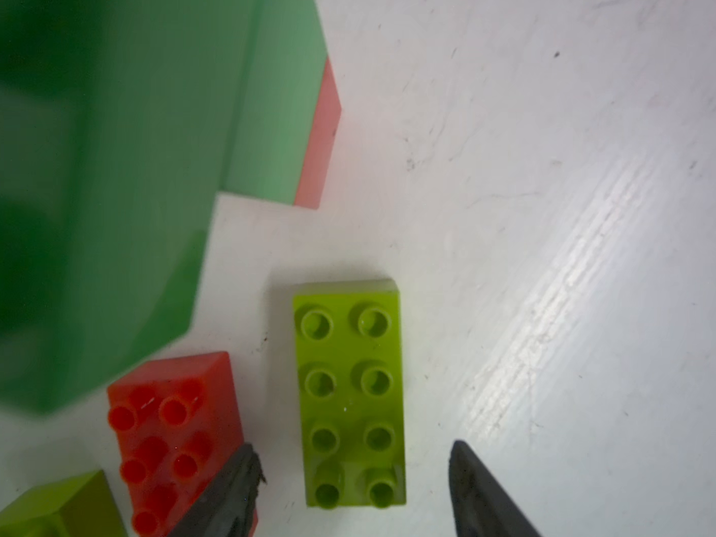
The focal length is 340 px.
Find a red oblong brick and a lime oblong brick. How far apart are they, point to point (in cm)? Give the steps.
Red oblong brick: at (174, 430), depth ≈ 10.8 cm
Lime oblong brick: at (350, 393), depth ≈ 10.0 cm
Offset across the image ≈ 5.7 cm
Depth offset = 10.8 - 10.0 = 0.8 cm
Total distance = √(offset across the image² + depth offset²) = √(5.7² + 0.8²) = 5.8 cm
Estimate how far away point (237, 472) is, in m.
0.083
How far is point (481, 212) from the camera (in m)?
0.113
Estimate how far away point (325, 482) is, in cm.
10.2
